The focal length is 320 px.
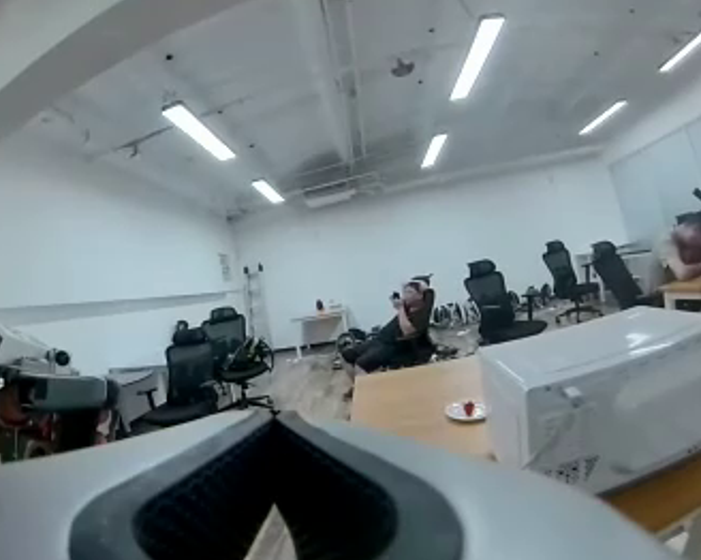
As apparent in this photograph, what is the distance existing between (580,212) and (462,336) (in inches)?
136.46

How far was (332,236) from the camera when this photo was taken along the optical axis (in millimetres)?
5900

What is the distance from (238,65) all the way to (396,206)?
3.831m

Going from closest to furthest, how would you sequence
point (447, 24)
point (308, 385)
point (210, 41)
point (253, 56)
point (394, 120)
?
point (210, 41), point (253, 56), point (447, 24), point (308, 385), point (394, 120)

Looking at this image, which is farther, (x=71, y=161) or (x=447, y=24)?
(x=447, y=24)

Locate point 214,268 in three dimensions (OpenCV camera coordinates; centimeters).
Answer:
(-241.8, -19.6, 541.1)

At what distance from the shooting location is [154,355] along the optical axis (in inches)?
137.92

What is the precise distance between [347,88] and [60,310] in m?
3.926

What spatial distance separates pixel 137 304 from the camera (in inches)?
130.75

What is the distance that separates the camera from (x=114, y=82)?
2026 mm

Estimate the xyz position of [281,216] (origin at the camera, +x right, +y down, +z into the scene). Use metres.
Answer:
(-1.297, -1.201, 5.918)

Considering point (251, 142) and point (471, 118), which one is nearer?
point (251, 142)

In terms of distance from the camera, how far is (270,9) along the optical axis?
2040 millimetres

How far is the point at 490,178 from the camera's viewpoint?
18.950ft

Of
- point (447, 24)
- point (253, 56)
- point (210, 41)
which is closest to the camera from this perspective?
point (210, 41)

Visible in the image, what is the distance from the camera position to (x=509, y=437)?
573 mm

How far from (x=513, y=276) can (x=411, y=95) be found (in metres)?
3.682

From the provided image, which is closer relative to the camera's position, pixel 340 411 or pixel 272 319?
pixel 340 411

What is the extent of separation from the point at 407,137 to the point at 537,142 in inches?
101.23

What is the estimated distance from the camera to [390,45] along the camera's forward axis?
121.40 inches

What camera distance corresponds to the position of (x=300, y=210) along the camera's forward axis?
232.15 inches

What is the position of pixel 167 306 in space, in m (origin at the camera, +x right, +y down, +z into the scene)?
(-2.463, 0.398, 3.918)

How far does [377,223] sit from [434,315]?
1.988 meters
